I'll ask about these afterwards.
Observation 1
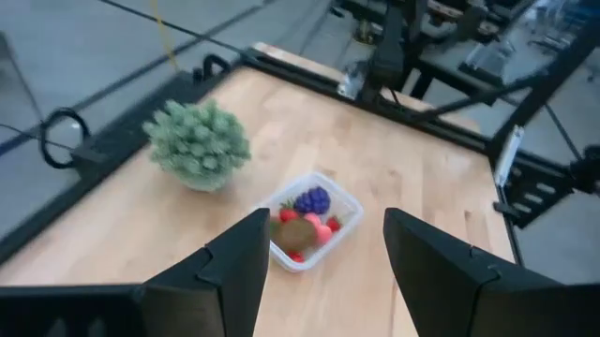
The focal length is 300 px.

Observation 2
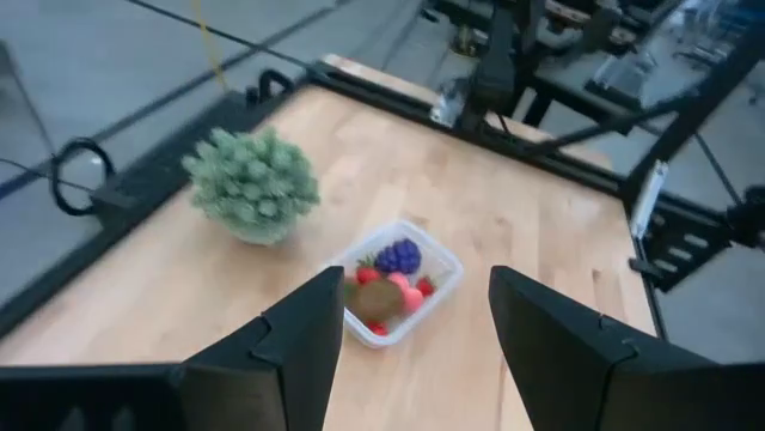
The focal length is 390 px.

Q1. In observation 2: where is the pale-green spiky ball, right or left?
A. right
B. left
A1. B

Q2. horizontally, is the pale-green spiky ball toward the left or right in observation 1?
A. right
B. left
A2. B

